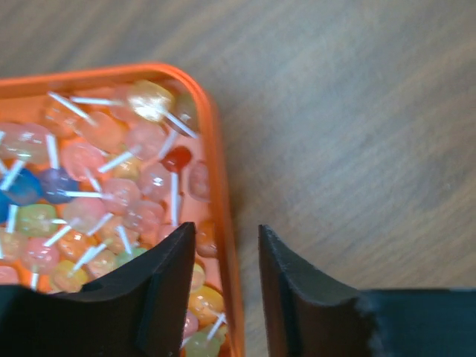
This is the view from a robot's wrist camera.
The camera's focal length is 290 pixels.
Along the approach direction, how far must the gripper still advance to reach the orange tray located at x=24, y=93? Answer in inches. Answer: 2.2 inches
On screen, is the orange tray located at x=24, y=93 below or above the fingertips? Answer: above
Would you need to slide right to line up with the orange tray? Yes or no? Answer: no
